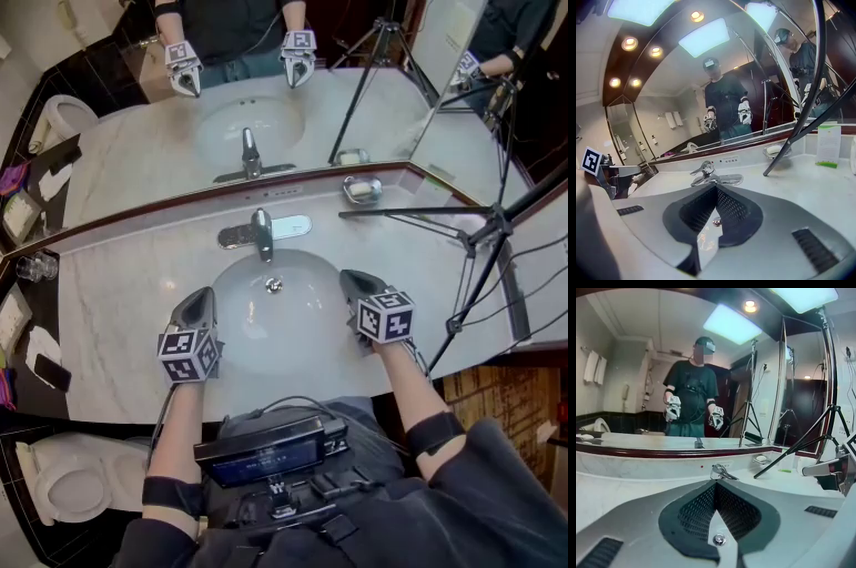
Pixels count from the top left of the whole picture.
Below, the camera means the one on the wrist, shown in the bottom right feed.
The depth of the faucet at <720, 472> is 320 millimetres.
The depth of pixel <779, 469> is 557 millimetres.
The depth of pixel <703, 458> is 406 millimetres.
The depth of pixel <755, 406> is 1101 millimetres.
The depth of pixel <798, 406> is 731 millimetres.
